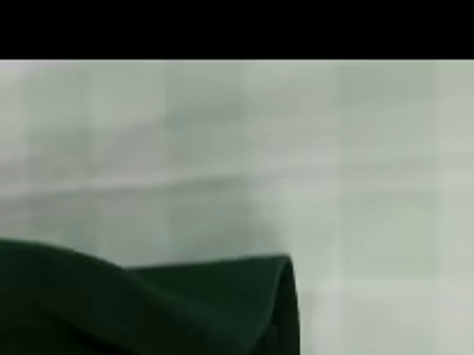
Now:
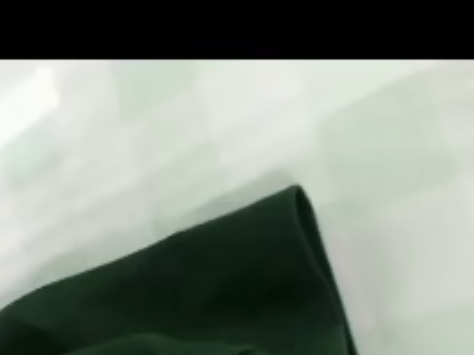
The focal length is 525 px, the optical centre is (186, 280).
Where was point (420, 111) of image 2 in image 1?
[416, 225]
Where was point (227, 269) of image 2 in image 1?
[231, 301]
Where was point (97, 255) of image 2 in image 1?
[105, 244]
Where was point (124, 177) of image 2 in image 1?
[149, 184]
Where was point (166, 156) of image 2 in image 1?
[194, 180]
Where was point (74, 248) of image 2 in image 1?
[82, 230]
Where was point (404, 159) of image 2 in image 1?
[393, 257]
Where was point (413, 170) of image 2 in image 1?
[397, 268]
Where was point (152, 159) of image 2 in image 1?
[180, 177]
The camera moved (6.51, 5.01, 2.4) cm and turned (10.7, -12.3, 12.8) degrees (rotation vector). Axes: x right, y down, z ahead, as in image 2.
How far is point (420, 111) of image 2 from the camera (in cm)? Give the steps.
In image 1: (416, 225)
Lens distortion: small
With the camera's turn undone = (416, 225) rotated by (-10.7, 12.3, -12.8) degrees = (552, 253)
Parallax in y = 253 − 111 = 142 px
Pixels from centre = 253 − 280 = -27 px
Depth = (focal length × move down − pixels from centre × move ahead) / parallax = (525 × 5.01 − (-27) × 2.4) / 142 = (2630.25 − (-64.8)) / 142 = 2695.05 / 142 = 19.0 cm
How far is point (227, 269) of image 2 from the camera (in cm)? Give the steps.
In image 1: (231, 301)
Lens distortion: small
With the camera's turn undone = (231, 301) rotated by (-10.7, 12.3, -12.8) degrees = (366, 379)
Parallax in x = 366 − 227 = 139 px
Pixels from centre = 366 − 186 = 180 px
Depth = (focal length × move right − pixels from centre × move ahead) / parallax = (525 × 6.51 − 180 × 2.4) / 139 = (3417.75 − 432) / 139 = 2985.75 / 139 = 21.5 cm
